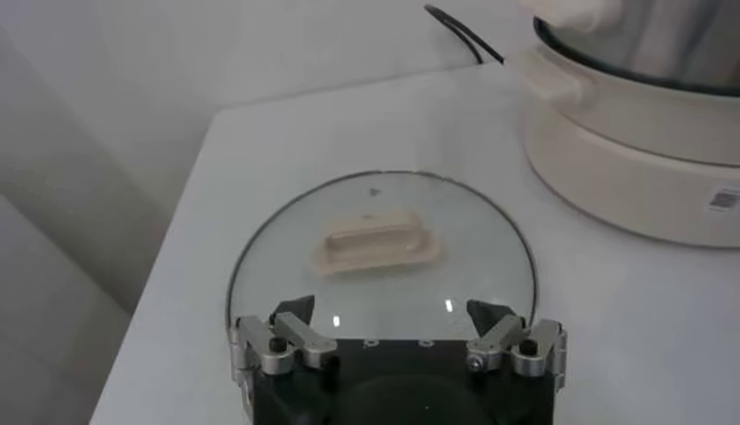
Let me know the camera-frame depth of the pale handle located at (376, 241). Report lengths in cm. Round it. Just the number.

33

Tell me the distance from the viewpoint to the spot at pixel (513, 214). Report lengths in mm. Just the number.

390

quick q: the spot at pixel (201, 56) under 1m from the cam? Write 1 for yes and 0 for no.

1

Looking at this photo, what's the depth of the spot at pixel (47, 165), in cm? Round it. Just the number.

66

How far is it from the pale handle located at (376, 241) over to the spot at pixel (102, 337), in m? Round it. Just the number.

0.62

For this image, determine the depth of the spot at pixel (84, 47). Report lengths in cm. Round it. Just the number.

55

